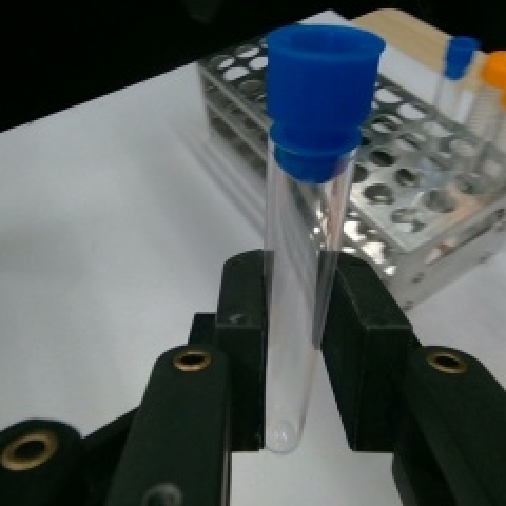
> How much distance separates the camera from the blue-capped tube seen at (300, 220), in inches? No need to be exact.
~3 inches
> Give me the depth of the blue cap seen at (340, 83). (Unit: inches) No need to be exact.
~2 inches
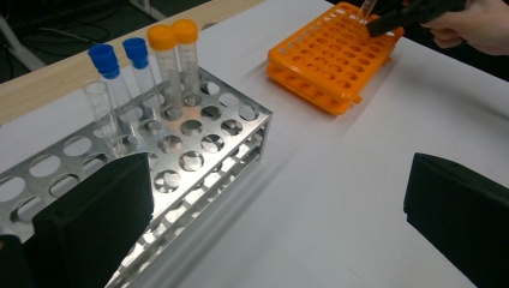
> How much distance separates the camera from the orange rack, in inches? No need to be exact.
~14 inches
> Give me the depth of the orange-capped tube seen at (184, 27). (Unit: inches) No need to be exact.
~8 inches
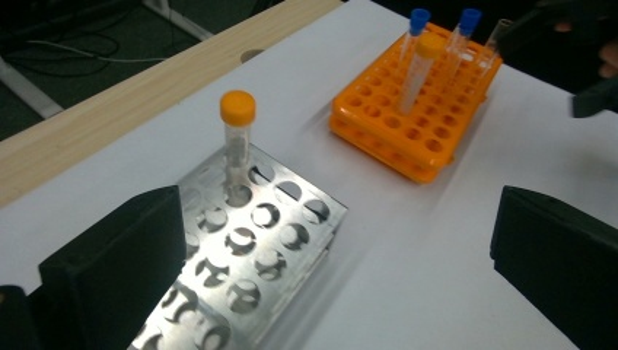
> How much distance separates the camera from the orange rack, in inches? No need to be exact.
~12 inches
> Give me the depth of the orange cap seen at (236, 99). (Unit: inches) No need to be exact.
~7 inches
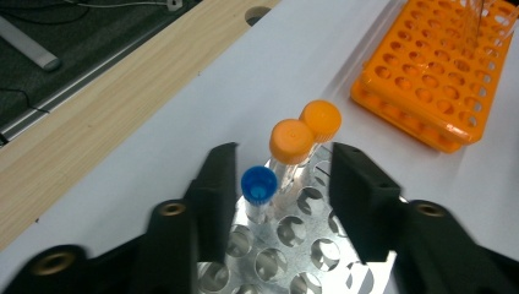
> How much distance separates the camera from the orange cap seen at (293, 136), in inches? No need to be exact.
~5 inches
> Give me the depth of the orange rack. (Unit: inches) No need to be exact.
~11 inches
